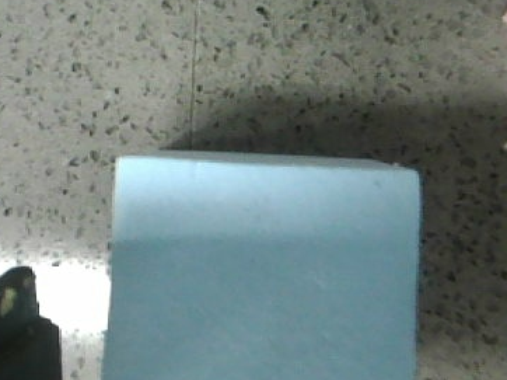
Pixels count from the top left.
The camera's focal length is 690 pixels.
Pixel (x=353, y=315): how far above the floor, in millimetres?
57
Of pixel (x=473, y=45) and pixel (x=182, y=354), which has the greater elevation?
pixel (x=182, y=354)
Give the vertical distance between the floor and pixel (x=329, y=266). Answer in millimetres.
57
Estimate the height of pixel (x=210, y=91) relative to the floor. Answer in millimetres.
0
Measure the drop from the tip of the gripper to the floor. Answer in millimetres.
73
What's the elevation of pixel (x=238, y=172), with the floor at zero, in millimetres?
57
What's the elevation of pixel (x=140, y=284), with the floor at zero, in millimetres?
58
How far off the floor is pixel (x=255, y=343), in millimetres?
58
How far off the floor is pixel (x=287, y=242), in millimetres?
57
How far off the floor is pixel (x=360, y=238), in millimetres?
57
